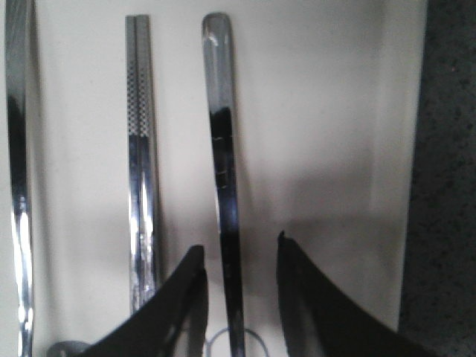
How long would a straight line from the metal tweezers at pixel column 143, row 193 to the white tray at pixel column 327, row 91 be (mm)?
74 millimeters
